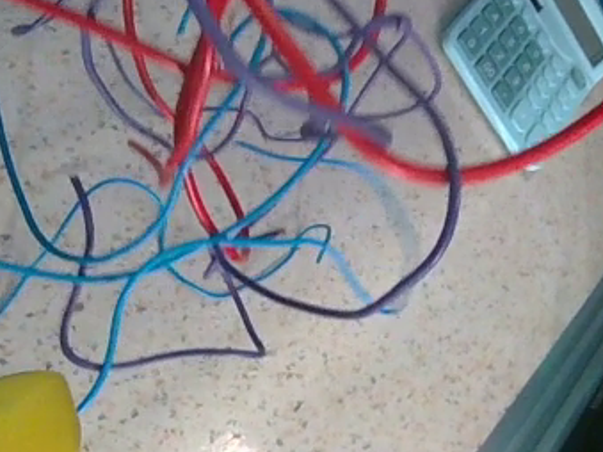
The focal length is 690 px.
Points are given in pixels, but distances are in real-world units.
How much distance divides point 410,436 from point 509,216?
0.166 m

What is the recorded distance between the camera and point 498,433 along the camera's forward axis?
41.1 cm

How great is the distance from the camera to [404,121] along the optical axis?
0.405 metres

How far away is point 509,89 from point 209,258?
24.9 cm

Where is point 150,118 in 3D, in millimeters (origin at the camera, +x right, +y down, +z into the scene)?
(-64, -47, 306)

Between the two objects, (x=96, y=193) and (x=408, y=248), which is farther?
(x=408, y=248)

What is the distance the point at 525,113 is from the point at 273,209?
21.7 centimetres

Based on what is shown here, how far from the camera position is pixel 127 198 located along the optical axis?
294mm

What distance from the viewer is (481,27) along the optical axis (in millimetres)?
440

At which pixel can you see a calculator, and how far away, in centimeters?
(532, 41), 46.6 centimeters

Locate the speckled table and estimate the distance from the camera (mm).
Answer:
[420, 394], 376 mm

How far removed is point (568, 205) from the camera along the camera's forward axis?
500mm

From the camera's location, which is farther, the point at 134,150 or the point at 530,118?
the point at 530,118

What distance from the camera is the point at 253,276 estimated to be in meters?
0.325

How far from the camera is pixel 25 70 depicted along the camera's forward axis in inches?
10.92

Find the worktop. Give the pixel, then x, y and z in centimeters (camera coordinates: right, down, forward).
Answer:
(367,420), at (3.3, 9.6, 35.1)

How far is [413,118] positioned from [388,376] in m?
0.151

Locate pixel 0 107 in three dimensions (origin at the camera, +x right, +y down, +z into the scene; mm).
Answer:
(-110, -44, 270)

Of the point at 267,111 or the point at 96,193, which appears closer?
the point at 96,193

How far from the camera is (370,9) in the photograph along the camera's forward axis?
0.408m

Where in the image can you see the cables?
(260, 91)
